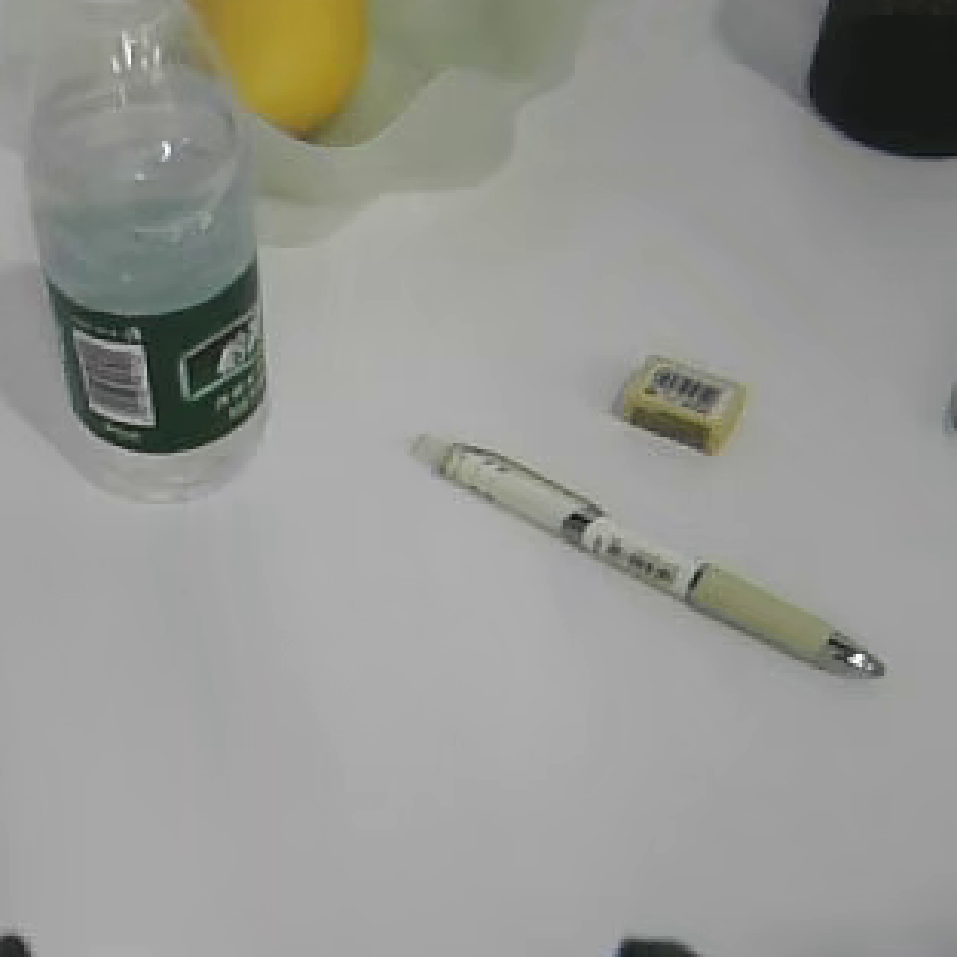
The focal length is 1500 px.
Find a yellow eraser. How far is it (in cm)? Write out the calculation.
Pixel: (671, 395)
Edges: (629, 382), (734, 423)
Apparent size = √((734 - 629)² + (423 - 382)²) = 113 px
Actual size ≈ 3.4 cm
Depth = focal length × actual size / apparent size = 1500 × 3.4 / 113 = 45.1 cm
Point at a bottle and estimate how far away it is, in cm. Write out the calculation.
Pixel: (142, 178)
Edges: (38, 239), (251, 223)
Apparent size = √((251 - 38)² + (239 - 223)²) = 214 px
Actual size ≈ 5.5 cm
Depth = focal length × actual size / apparent size = 1500 × 5.5 / 214 = 38.6 cm
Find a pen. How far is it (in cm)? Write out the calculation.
Pixel: (713, 591)
Edges: (419, 440), (877, 674)
Apparent size = √((877 - 419)² + (674 - 440)²) = 514 px
Actual size ≈ 14.9 cm
Depth = focal length × actual size / apparent size = 1500 × 14.9 / 514 = 43.5 cm
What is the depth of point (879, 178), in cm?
52.8
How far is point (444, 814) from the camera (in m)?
0.389
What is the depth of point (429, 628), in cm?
42.4
